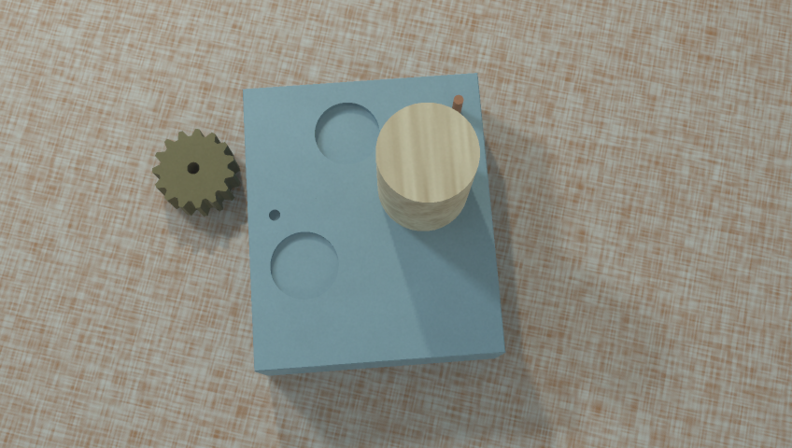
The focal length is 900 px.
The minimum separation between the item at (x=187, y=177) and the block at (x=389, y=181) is 11 millimeters.
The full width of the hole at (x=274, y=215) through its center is 6 millimeters.
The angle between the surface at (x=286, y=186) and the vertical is 90 deg.
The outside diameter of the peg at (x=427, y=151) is 50 millimeters.
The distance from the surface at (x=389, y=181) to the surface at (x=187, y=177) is 155 millimeters.
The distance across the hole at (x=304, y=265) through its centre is 37 millimeters.
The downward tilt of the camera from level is 78 deg.
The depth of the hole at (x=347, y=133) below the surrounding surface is 5 millimeters.
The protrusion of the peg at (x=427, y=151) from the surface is 67 millimeters.
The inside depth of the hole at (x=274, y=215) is 4 millimeters.
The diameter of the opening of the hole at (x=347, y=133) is 36 millimeters.
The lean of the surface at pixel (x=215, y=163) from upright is 90 deg.
